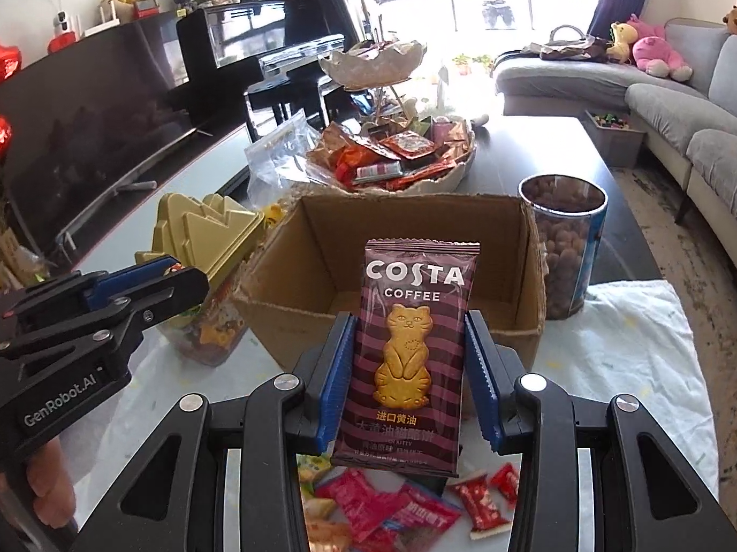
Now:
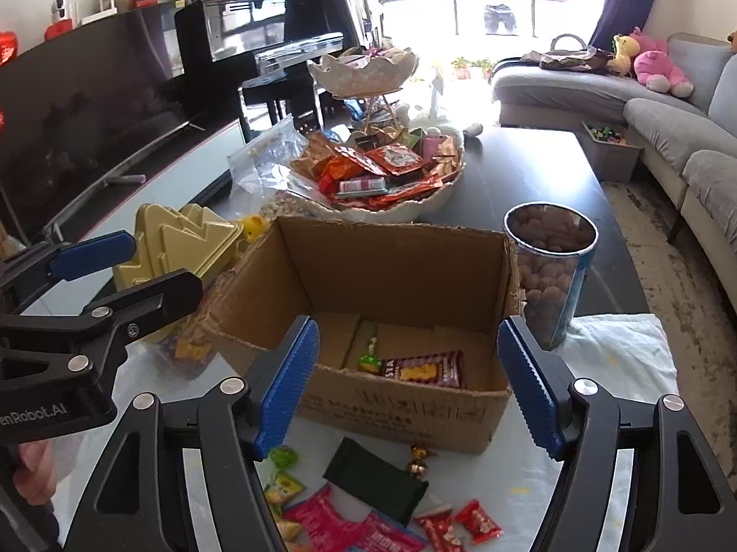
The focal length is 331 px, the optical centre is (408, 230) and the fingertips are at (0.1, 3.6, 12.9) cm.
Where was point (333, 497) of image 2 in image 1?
[366, 469]
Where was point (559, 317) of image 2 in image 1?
[577, 279]
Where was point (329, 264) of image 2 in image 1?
[353, 240]
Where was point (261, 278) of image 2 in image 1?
[287, 253]
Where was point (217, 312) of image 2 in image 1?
[246, 284]
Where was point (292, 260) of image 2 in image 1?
[316, 238]
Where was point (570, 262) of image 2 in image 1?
[583, 227]
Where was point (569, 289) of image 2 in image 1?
[584, 252]
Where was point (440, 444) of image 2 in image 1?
[470, 408]
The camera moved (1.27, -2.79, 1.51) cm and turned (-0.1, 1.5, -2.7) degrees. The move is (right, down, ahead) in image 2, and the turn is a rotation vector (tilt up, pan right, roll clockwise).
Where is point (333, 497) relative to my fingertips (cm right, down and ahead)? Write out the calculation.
Match in image 1: (366, 469)
Lens distortion: too large to triangulate
Depth ≈ 21.9 cm
Right of the camera ≈ -6.7 cm
Down from the camera ≈ 23.9 cm
From the fingertips = (right, down, depth) − fingertips = (-6.7, 23.9, 21.9) − (0.1, 3.6, 12.9) = (-6.8, 20.3, 9.0) cm
Between the fingers? no
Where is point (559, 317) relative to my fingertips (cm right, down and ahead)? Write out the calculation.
Match in image 1: (577, 279)
Lens distortion: too large to triangulate
Depth ≈ 29.9 cm
Right of the camera ≈ 15.2 cm
Down from the camera ≈ 8.7 cm
From the fingertips = (right, down, depth) − fingertips = (15.2, 8.7, 29.9) − (0.1, 3.6, 12.9) = (15.1, 5.1, 17.0) cm
Between the fingers? no
